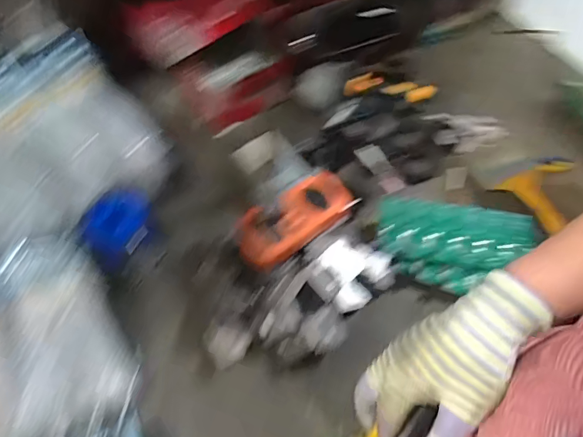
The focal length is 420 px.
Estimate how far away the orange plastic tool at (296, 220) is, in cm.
51.9
